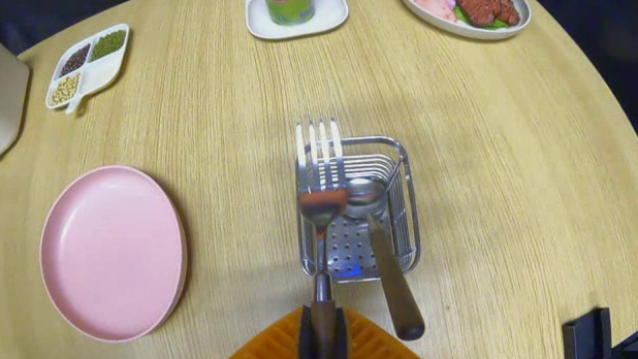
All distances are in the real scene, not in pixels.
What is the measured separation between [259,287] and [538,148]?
1.055ft

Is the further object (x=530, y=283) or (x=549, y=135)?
(x=549, y=135)

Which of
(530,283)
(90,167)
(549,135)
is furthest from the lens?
(90,167)

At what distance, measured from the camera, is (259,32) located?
39.9 cm

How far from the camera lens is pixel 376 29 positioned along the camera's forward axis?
38.7 centimetres

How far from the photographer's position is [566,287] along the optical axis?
248 mm

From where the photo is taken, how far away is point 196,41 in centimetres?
42.0

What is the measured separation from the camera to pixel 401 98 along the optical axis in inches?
13.43

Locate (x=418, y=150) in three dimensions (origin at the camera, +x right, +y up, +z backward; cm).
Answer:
(9.6, 3.3, -31.7)

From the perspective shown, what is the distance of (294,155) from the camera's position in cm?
33.0

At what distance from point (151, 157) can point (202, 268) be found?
0.158 m

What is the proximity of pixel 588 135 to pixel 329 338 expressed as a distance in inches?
15.11

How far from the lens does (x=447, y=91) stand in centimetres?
33.9

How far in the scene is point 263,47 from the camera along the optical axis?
395 mm

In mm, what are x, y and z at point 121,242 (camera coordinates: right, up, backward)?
(-208, -77, -308)

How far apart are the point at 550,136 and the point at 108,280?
0.507 meters

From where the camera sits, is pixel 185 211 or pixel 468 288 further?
pixel 185 211

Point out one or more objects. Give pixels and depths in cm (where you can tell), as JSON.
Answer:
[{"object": "desk", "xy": [533, 204], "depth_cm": 28.3}, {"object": "pink plate", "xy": [114, 252], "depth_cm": 30.5}, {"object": "wire cutlery holder", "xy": [351, 253]}]
